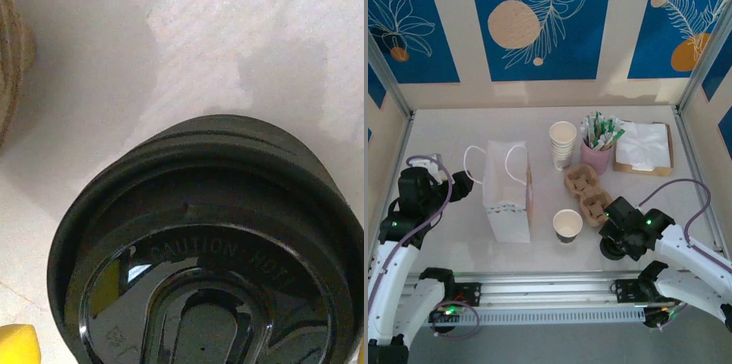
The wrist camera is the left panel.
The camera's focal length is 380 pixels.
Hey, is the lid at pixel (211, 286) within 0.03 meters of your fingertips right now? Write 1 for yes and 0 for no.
1
